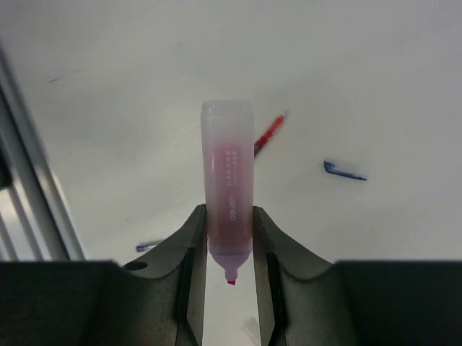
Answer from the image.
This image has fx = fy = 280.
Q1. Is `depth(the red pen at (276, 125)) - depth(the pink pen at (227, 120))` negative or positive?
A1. positive

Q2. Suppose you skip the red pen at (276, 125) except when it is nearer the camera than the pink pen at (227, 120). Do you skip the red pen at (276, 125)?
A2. yes

